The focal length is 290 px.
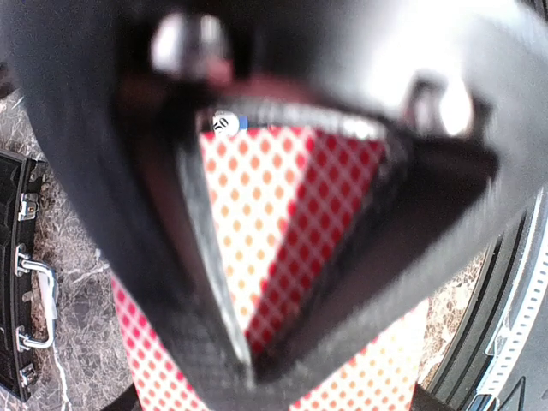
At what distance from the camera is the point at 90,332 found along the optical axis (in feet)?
0.795

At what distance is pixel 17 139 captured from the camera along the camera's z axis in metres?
0.236

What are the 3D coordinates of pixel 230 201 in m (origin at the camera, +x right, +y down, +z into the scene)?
(-0.006, -0.001, 0.053)

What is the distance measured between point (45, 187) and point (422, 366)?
0.420 m

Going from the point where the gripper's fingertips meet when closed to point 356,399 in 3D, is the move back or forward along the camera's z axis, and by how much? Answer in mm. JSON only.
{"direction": "back", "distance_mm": 40}

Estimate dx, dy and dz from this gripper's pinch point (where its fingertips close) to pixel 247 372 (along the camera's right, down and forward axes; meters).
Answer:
(-0.006, -0.024, -0.046)

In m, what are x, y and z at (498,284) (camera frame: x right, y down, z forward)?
(0.244, 0.082, 0.234)

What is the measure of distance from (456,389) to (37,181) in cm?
49.7

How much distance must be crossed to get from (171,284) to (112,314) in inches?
10.46

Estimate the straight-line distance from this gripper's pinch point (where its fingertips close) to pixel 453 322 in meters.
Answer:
0.241

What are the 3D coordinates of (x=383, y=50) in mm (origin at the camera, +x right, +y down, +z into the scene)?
(12, -16, 25)

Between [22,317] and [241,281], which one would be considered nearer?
[241,281]

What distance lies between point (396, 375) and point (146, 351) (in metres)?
0.053

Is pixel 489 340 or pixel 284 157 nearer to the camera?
pixel 284 157

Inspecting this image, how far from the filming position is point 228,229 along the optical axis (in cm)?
5.3

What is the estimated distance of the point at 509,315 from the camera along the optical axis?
0.231 m

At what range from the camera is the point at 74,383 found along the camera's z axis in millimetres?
246

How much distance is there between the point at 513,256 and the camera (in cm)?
23.2

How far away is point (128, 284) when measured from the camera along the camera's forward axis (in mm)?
33

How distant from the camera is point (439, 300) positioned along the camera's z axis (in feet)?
0.773

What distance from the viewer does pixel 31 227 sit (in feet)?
0.757

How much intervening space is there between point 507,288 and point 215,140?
0.338 meters

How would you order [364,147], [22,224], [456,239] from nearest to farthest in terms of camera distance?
[456,239] → [364,147] → [22,224]

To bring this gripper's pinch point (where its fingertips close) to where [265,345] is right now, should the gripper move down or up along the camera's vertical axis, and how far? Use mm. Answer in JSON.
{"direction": "up", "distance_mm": 27}

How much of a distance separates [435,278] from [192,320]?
3.3 cm

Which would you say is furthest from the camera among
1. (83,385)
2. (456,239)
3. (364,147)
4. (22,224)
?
(83,385)
